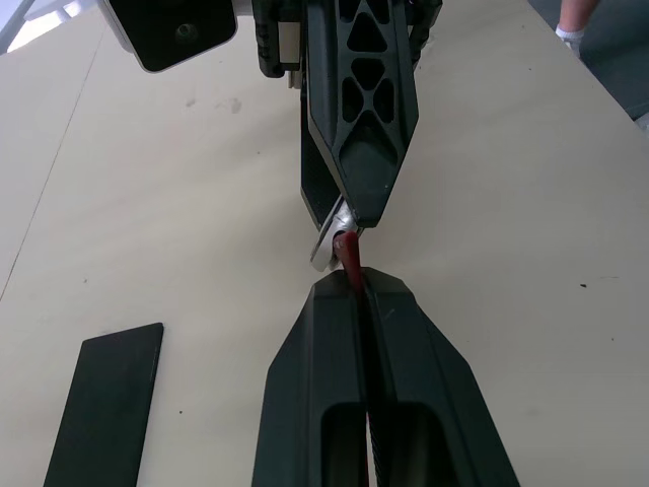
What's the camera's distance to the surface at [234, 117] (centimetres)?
32.9
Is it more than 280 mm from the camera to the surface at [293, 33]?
no
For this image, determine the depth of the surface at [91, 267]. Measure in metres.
0.297
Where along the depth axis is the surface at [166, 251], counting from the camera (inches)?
10.8
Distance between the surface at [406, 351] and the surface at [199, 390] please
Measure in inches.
6.8
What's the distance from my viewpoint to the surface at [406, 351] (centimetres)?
6.6
